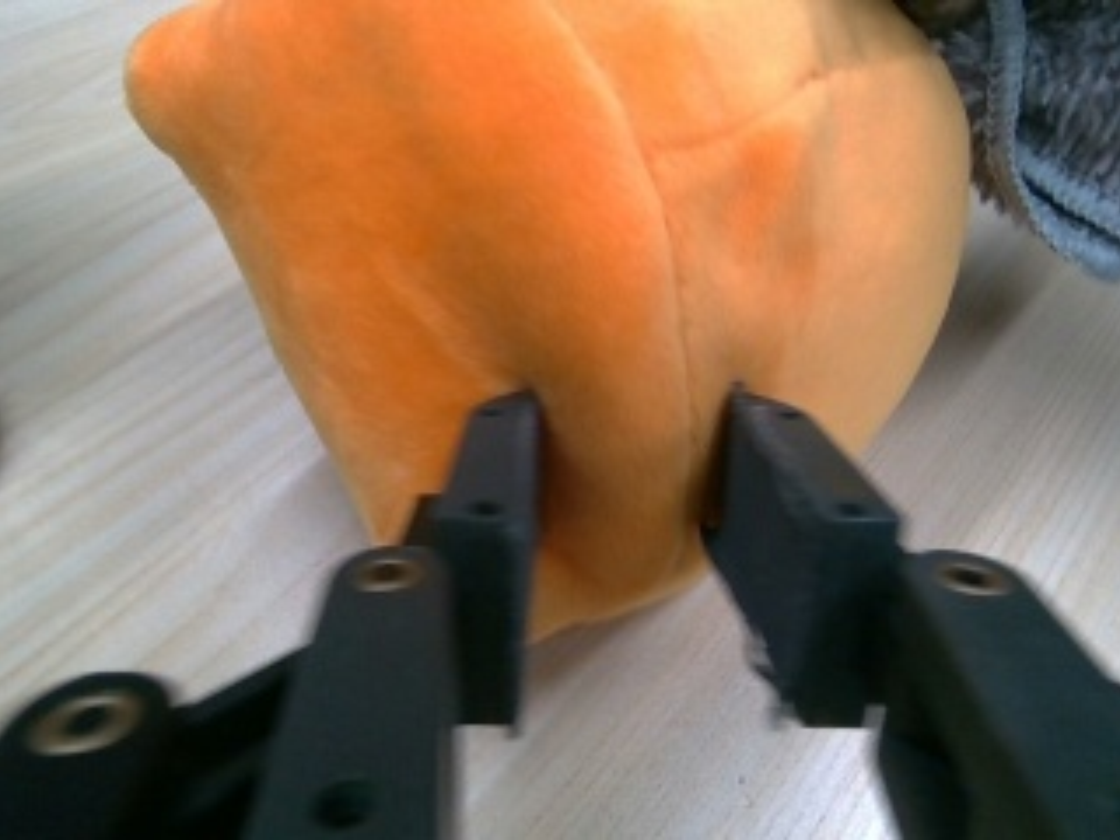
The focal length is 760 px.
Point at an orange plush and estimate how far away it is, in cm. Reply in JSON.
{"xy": [579, 225], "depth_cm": 10.0}
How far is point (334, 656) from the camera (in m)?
0.059
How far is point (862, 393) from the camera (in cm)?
12.5
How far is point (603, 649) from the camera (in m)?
0.150
